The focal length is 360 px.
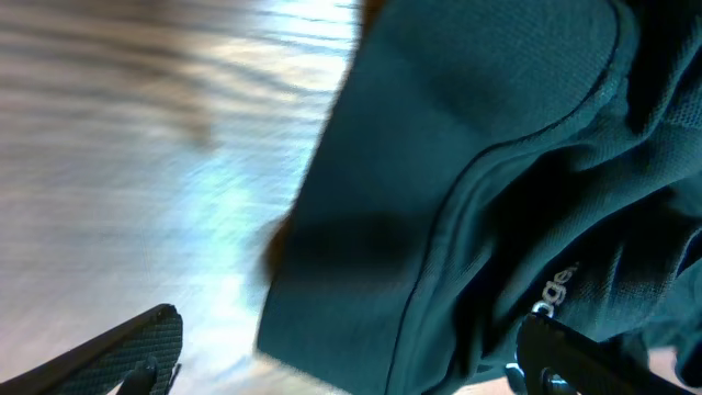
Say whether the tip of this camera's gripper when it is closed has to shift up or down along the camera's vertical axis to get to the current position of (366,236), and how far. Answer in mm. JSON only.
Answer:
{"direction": "up", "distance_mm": 19}

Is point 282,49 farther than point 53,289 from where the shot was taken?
No

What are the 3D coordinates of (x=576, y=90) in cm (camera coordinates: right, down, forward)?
(5.9, -2.8, 9.3)

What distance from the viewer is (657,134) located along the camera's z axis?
0.316 ft

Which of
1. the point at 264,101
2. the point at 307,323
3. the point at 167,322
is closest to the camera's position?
the point at 167,322

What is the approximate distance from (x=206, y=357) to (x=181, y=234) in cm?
8.6

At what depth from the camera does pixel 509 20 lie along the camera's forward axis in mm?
89

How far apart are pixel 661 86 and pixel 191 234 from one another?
0.509 ft

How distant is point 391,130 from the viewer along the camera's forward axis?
4.88 inches

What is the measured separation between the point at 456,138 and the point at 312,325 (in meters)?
0.087

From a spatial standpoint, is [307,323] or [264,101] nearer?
[264,101]

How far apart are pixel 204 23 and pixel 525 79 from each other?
8.9 cm

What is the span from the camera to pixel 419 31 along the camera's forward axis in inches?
3.87

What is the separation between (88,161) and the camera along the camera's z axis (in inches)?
4.43

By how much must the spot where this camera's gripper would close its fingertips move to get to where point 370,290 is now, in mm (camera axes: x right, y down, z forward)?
(8, 1, 41)

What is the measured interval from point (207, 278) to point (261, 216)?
0.132 feet

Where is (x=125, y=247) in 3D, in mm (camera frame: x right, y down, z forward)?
(-87, 19, 135)

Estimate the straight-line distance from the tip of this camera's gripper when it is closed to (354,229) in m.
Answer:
0.051

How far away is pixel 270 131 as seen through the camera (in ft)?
0.391

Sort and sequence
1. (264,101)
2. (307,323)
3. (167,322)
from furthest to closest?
(307,323)
(264,101)
(167,322)

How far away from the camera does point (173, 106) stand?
10.8cm

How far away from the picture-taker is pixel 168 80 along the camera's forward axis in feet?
0.339

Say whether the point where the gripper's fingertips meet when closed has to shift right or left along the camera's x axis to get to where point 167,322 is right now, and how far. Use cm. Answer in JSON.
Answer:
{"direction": "left", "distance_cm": 4.6}

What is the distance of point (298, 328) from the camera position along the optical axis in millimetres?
137

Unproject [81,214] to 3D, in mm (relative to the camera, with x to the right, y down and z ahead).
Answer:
(-94, 6, 123)

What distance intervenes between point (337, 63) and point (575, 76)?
0.066 m
